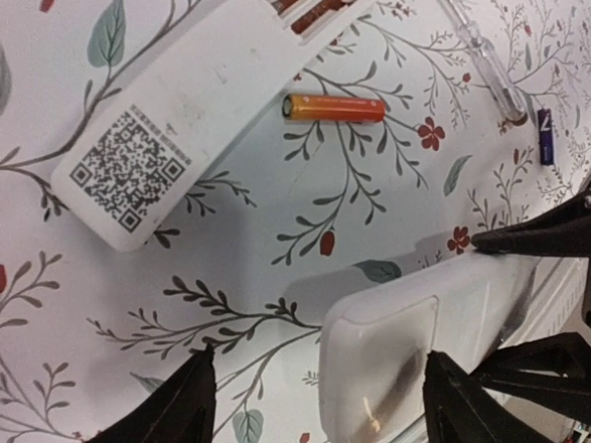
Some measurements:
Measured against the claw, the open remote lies left.
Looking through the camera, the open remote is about 4 inches away.
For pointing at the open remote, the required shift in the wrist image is up.
